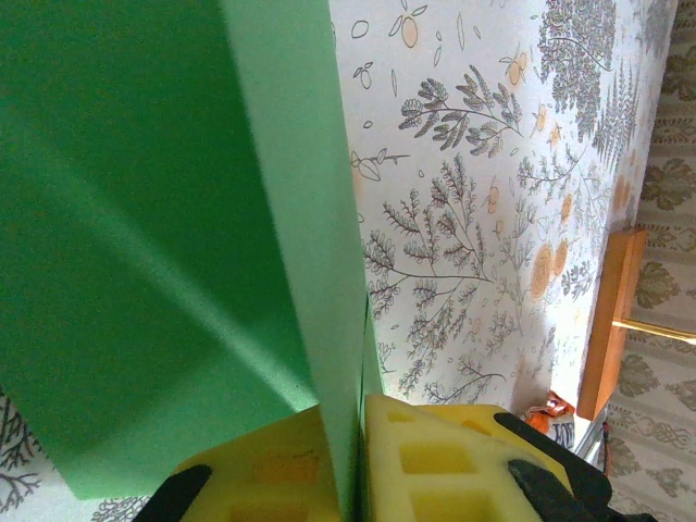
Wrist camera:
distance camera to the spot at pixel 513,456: 65 millimeters
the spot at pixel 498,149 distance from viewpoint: 210 millimeters
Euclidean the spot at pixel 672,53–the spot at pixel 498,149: 526 millimeters
